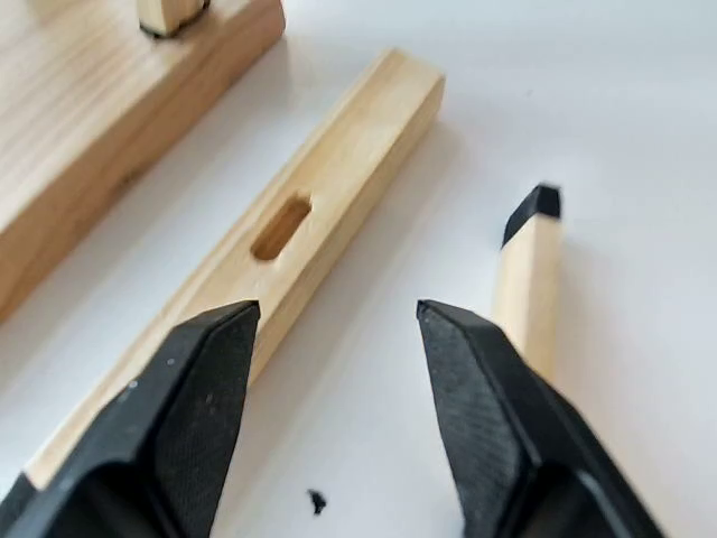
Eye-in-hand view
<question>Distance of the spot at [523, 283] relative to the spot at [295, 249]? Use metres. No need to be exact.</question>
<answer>0.08 m</answer>
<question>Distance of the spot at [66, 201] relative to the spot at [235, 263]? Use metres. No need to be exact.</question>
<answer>0.07 m</answer>
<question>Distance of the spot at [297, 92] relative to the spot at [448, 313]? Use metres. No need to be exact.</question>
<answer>0.14 m</answer>
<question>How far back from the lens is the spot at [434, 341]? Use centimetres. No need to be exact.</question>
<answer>9 cm</answer>
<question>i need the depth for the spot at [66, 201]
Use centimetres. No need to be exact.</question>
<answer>13 cm</answer>
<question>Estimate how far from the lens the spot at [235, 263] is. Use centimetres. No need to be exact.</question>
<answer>11 cm</answer>
